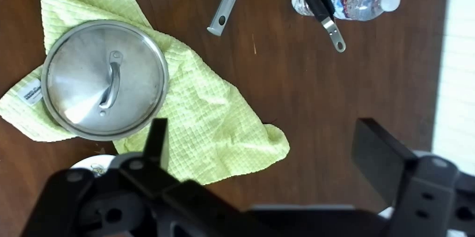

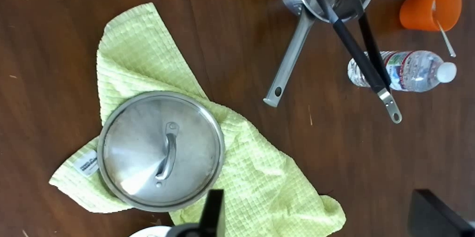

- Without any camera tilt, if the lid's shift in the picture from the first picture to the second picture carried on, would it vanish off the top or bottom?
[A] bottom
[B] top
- [A]
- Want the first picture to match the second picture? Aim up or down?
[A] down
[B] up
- [B]
